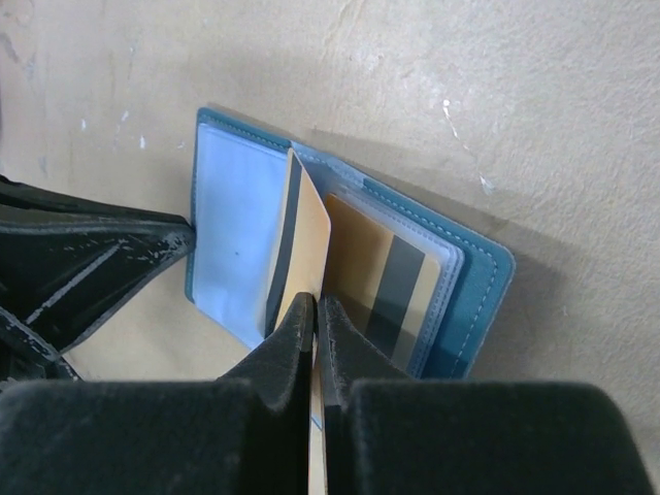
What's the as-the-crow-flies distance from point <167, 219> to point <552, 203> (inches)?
6.4in
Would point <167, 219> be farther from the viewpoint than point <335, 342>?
yes
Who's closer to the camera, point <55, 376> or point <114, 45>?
point <55, 376>
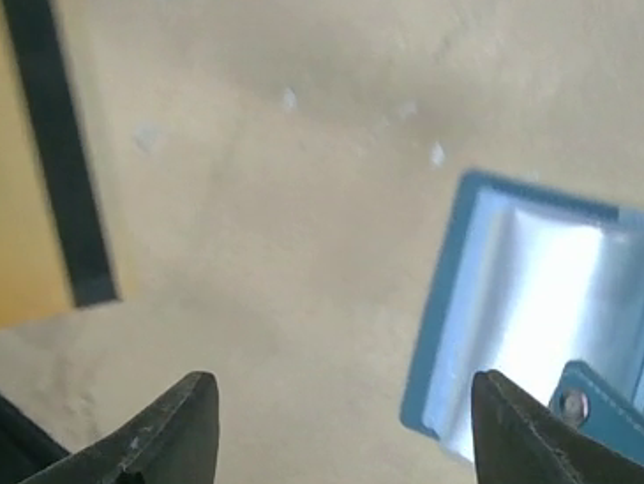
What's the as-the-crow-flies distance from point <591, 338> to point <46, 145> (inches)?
7.0in
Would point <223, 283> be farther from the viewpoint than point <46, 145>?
yes
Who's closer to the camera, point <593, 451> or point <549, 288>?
point <593, 451>
